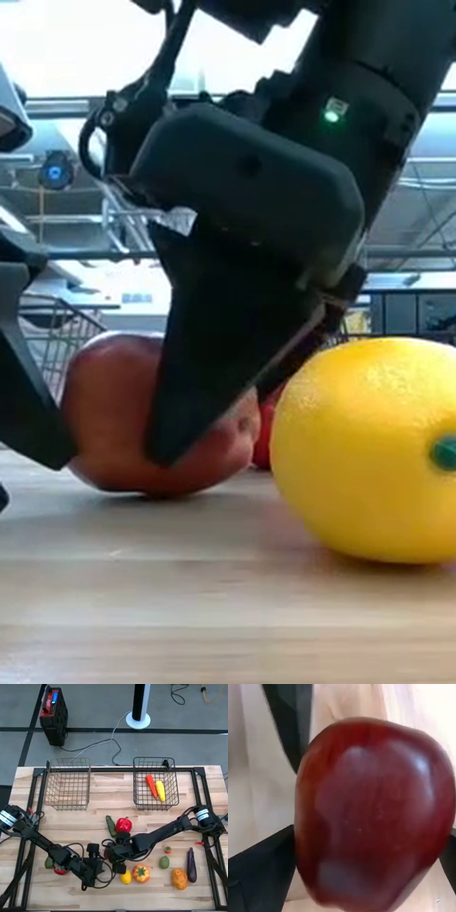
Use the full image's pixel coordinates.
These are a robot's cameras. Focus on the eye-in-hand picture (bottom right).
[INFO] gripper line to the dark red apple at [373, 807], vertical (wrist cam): Up 3.0cm.
